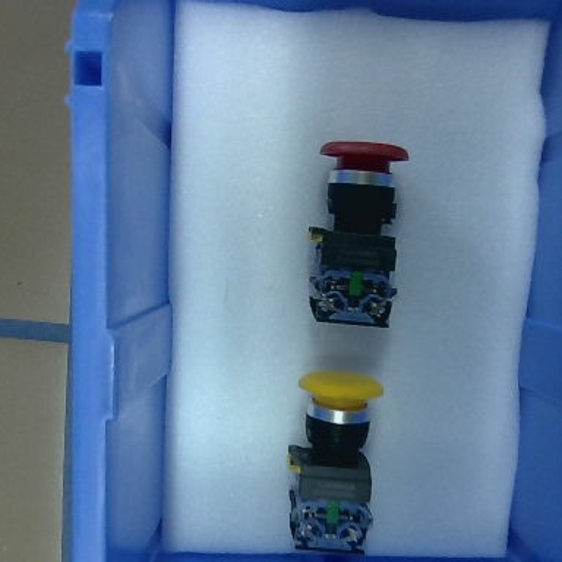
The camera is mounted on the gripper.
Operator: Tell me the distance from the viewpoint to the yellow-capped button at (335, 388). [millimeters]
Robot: 294 mm
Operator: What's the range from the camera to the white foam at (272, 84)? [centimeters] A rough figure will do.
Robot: 31 cm
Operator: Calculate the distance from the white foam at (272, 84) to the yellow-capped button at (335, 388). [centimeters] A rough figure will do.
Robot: 14 cm
